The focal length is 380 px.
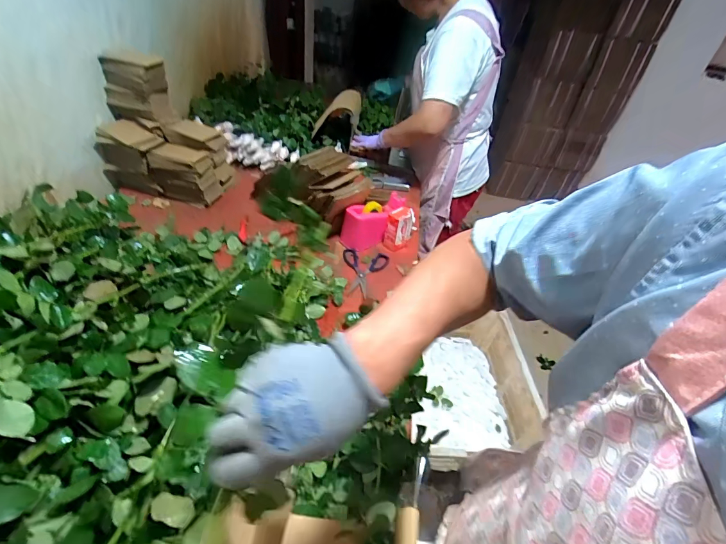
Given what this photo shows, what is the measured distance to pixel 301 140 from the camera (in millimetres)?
1467

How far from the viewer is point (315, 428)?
26.6 cm

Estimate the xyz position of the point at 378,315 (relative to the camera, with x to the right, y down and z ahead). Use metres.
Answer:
(0.014, 0.038, 0.339)

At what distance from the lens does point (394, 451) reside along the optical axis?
56.1 cm

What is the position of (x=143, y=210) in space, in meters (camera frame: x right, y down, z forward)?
(-0.626, -0.175, 1.090)

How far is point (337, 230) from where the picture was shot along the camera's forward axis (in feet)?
3.558

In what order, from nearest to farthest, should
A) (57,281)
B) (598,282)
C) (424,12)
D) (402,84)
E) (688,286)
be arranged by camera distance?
(688,286) → (598,282) → (57,281) → (424,12) → (402,84)

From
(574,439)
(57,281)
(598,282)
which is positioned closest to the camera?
(574,439)

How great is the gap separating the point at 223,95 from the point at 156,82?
0.627m

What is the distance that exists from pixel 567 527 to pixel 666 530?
0.068 meters

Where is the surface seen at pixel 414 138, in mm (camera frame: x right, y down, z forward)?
(170, -438, 1256)

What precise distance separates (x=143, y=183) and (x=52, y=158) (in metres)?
0.220

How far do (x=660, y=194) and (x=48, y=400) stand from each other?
0.658 meters

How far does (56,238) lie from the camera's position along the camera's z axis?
635 millimetres

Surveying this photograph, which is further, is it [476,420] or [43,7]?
[476,420]

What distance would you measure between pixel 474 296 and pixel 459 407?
1.199m

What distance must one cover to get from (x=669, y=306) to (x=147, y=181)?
1.237m

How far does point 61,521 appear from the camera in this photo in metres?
0.423

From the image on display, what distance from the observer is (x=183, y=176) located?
1.080m

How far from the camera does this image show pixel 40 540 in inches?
15.40

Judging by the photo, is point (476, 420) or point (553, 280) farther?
point (476, 420)

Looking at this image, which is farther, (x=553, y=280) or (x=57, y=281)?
(x=57, y=281)

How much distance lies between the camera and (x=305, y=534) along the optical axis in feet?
1.581
